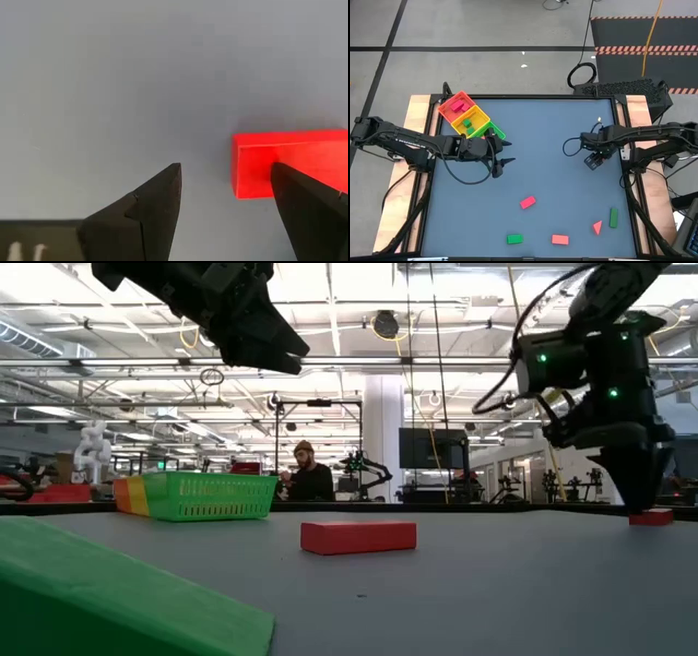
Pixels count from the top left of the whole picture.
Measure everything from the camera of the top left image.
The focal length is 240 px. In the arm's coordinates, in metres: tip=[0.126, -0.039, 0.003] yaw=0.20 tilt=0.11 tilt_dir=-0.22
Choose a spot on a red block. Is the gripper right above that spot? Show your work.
Red block: at (298, 162)
Spot straight below the gripper: (226, 170)
Gap right in the image ≈ 0.030 m
Gap up in the image ≈ 0.007 m
Image right, in the arm's axes = (cos(yaw), sin(yaw)) = (cos(0.20), sin(0.20)) = (0.980, 0.199)
Image up, in the arm's axes = (-sin(yaw), cos(yaw)) = (-0.199, 0.980)
Move = gap right × image right + gap up × image up = 0.030 × (0.980, 0.199) + 0.007 × (-0.199, 0.980) = (0.028, 0.013) m
New position = tip + move = (0.126, -0.039) + (0.028, 0.013) = (0.154, -0.026) m
Length of the move = √(0.028² + 0.013²) = 0.031 m
Lined up (within 0.02 m)? 0.031 ≥ 0.02, so no
